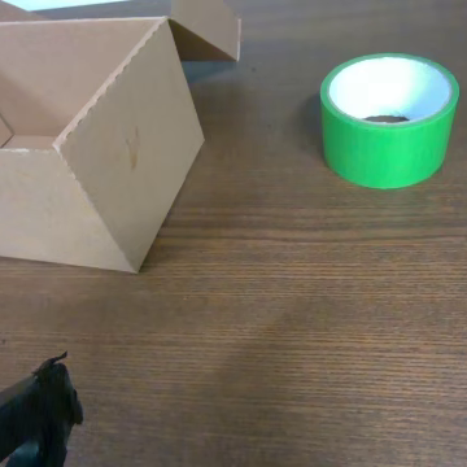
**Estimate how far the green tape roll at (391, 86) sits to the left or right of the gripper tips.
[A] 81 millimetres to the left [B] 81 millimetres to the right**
[B] 81 millimetres to the right

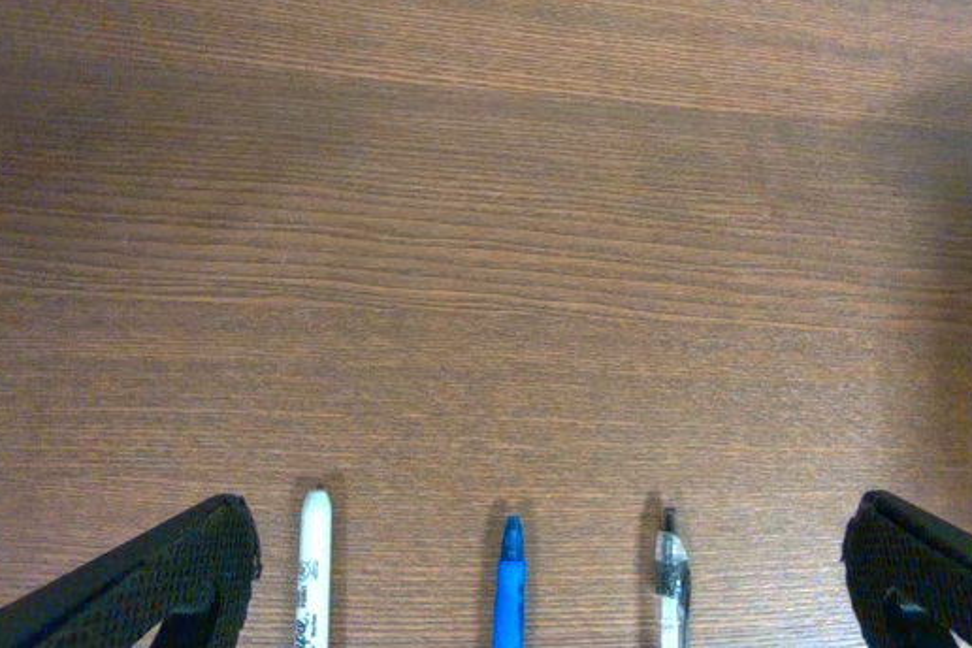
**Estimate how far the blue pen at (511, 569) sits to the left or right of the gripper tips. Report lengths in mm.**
19 millimetres to the left.

